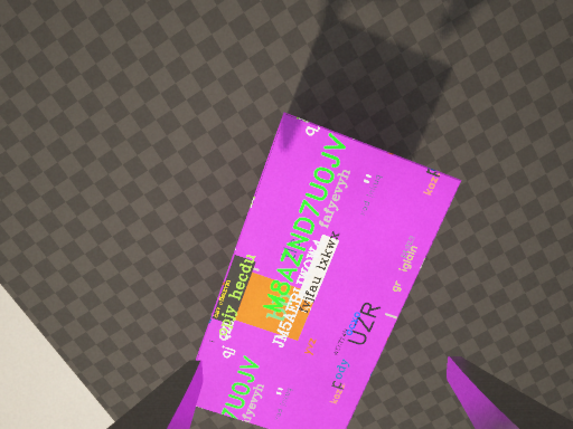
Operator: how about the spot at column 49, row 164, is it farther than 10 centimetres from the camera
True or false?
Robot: true
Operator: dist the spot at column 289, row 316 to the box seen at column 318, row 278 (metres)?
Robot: 0.026
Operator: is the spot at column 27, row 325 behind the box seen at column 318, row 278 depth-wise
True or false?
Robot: true
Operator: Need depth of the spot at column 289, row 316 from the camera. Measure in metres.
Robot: 0.190
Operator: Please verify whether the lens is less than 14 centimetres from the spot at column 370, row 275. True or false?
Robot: false
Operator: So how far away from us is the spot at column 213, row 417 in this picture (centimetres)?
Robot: 31.2
